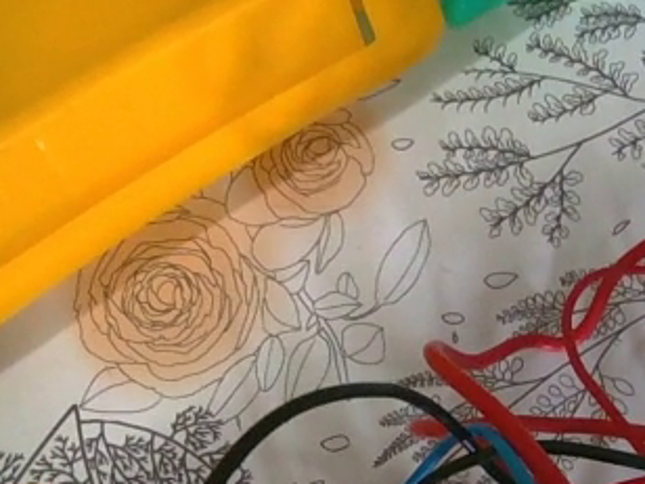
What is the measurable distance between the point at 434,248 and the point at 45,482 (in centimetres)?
9.0

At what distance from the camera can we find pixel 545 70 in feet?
0.61

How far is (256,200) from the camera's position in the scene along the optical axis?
178 millimetres

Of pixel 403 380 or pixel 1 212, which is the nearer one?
pixel 1 212

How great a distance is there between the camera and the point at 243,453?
0.16 meters

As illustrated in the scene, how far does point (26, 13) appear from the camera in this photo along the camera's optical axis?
0.19 metres

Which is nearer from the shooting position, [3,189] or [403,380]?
[3,189]

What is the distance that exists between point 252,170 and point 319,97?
0.04 meters

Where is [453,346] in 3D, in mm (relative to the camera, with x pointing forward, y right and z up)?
(166, 27, -21)

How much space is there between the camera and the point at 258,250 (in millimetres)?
174

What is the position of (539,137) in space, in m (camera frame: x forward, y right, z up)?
(0.180, 0.049, 0.023)

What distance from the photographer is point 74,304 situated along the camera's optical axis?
0.564ft

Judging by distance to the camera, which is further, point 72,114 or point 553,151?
point 553,151

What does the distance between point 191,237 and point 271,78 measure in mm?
44

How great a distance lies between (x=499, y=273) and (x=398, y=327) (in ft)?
0.08

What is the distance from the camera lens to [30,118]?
0.13 meters

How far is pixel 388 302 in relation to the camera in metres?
0.17

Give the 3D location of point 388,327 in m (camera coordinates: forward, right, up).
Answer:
(0.168, 0.014, -0.018)

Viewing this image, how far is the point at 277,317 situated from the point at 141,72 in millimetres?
58

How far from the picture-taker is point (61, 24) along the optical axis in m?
0.19

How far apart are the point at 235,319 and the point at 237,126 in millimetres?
44
